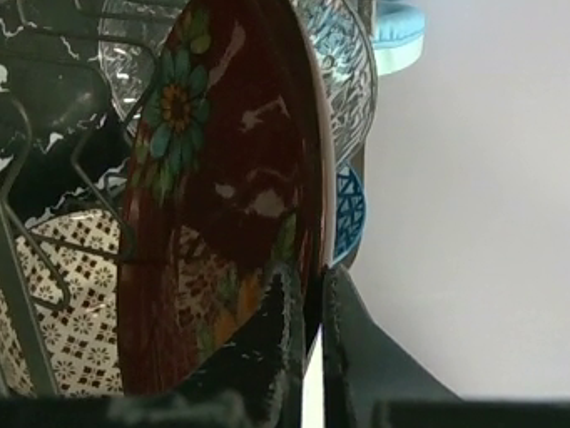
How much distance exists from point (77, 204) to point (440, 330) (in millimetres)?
473

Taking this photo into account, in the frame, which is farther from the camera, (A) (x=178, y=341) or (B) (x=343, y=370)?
(A) (x=178, y=341)

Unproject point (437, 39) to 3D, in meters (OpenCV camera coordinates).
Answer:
(0.143, -0.165, 0.603)

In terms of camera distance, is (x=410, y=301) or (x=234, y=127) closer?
(x=234, y=127)

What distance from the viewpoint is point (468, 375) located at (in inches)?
28.16

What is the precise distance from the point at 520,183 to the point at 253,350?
57.2cm

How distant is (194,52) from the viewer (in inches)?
7.27

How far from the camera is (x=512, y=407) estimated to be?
0.033m

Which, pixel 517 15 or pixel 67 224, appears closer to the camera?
pixel 67 224

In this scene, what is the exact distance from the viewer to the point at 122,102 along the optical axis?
1.207 feet

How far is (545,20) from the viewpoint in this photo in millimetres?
548

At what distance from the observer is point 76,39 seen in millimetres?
331

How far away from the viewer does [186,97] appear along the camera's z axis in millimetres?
188

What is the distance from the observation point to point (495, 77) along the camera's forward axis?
58.8cm

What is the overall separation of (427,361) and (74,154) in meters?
0.293

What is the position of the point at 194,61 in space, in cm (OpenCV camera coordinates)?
(-2.5, -4.3, 18.5)

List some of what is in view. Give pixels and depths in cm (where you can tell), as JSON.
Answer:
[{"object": "blue patterned bowl", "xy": [348, 216]}, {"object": "red floral plate", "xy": [219, 201], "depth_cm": 17.6}, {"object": "cream patterned bowl", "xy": [87, 343]}]

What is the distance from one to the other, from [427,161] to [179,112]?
19.49 inches
